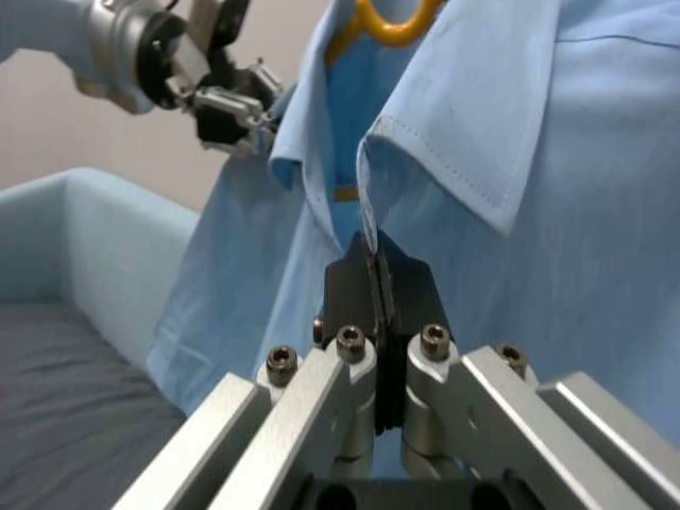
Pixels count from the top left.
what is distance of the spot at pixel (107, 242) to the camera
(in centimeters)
107.7
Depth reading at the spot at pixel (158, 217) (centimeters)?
94.2
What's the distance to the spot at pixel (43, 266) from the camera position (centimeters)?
119.6
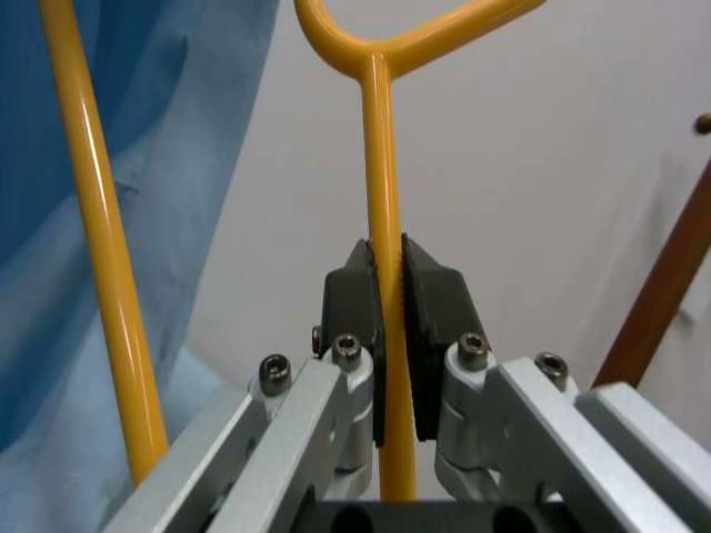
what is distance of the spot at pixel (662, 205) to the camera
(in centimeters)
62.3
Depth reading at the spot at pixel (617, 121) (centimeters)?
60.2
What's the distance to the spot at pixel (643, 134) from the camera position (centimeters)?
60.5
